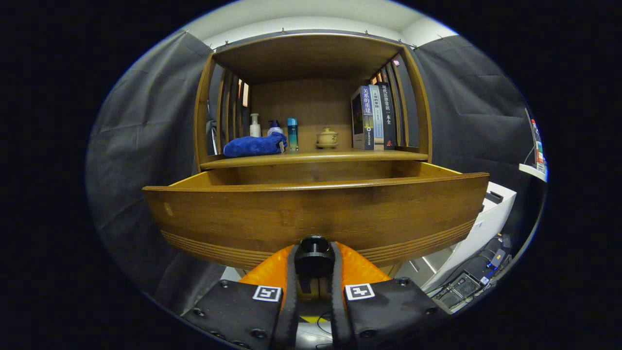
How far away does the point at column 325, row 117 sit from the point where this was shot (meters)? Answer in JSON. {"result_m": 0.639}
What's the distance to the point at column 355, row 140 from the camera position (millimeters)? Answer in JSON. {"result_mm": 579}
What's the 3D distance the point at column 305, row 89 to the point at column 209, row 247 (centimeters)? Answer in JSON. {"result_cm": 73.5}
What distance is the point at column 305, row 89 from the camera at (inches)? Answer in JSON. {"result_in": 23.8}
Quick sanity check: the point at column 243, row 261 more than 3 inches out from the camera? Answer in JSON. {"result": true}
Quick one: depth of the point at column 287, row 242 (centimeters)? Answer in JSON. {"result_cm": 15.1}
